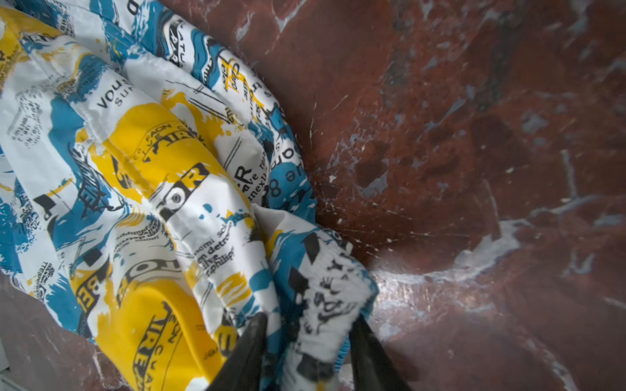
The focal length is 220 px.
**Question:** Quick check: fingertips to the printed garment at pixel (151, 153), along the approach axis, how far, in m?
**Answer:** 0.059 meters

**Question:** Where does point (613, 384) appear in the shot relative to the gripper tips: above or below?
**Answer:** below

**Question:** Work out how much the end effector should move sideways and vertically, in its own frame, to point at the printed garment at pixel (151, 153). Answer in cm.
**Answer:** 8.4 centimeters left, then 5.2 centimeters up

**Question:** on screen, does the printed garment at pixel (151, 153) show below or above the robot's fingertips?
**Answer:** above

